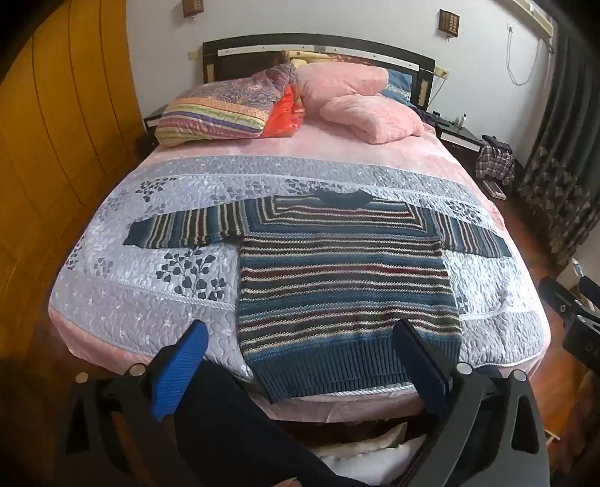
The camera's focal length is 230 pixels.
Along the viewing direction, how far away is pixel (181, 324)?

40.9 centimeters.

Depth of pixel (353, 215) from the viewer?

62.3 centimeters.

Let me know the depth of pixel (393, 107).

93.3 centimeters.

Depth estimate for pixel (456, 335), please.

38.9 centimeters.

